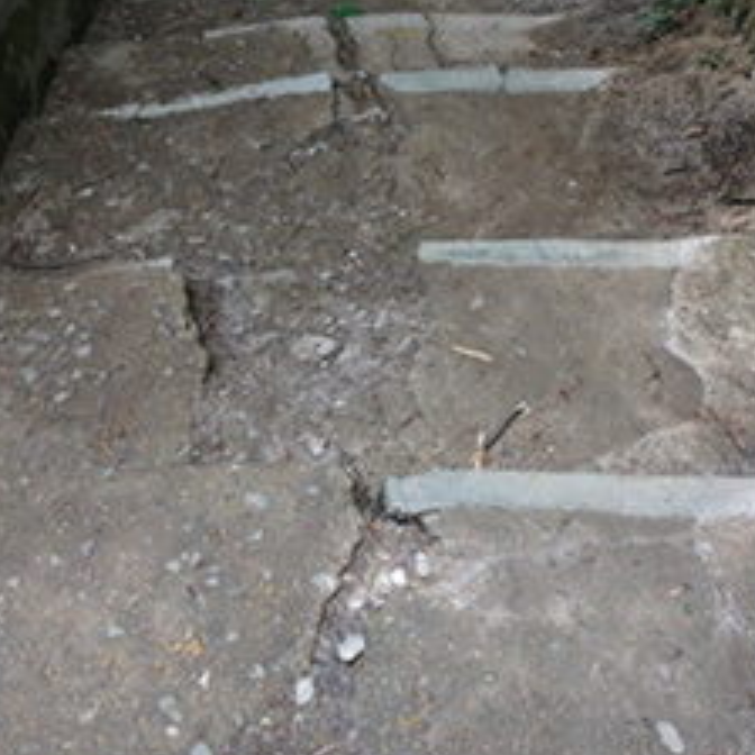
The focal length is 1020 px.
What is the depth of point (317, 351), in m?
2.343
